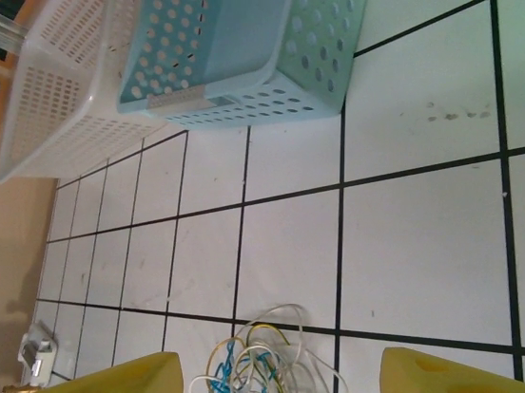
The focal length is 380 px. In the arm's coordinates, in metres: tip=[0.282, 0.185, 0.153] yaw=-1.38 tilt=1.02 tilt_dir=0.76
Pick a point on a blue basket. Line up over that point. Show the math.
Blue basket: pixel (212, 64)
Spot straight below the gripper: (461, 362)
Error right in the picture: about -0.191 m
Error up in the picture: about 0.303 m
Picture right, in the arm's axes = (cos(yaw), sin(yaw)) = (cos(-1.38), sin(-1.38)) = (0.190, -0.982)
Picture up, in the arm's axes = (-sin(yaw), cos(yaw)) = (0.982, 0.190)
Move = error right * picture right + error up * picture up = -0.191 * (0.190, -0.982) + 0.303 * (0.982, 0.190) = (0.261, 0.245) m
Goal = tip + move = (0.282, 0.185) + (0.261, 0.245) = (0.543, 0.430) m
Length of the move = sqrt(0.261^2 + 0.245^2) = 0.358 m
Lined up before the move (within 0.02 m)? 0.358 >= 0.02, so no
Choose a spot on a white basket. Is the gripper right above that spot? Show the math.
White basket: pixel (65, 125)
Spot straight below the gripper: (461, 362)
Error right in the picture: about -0.298 m
Error up in the picture: about 0.229 m
Picture right, in the arm's axes = (cos(yaw), sin(yaw)) = (cos(-1.38), sin(-1.38)) = (0.190, -0.982)
Picture up, in the arm's axes = (-sin(yaw), cos(yaw)) = (0.982, 0.190)
Move = error right * picture right + error up * picture up = -0.298 * (0.190, -0.982) + 0.229 * (0.982, 0.190) = (0.168, 0.336) m
Goal = tip + move = (0.282, 0.185) + (0.168, 0.336) = (0.450, 0.521) m
Length of the move = sqrt(0.168^2 + 0.336^2) = 0.376 m
Lined up (within 0.02 m)? 0.376 >= 0.02, so no
